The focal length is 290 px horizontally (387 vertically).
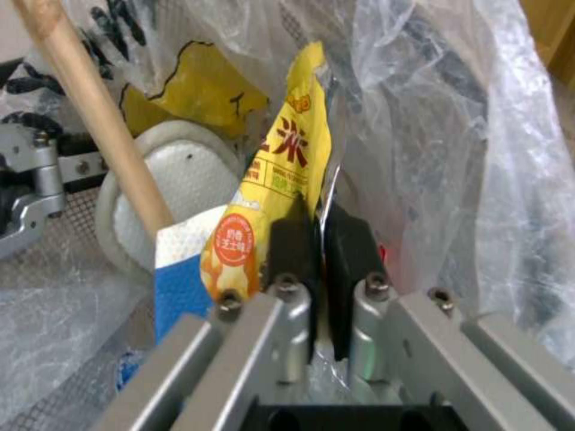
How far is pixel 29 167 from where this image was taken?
0.134 meters

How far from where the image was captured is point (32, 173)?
136 mm
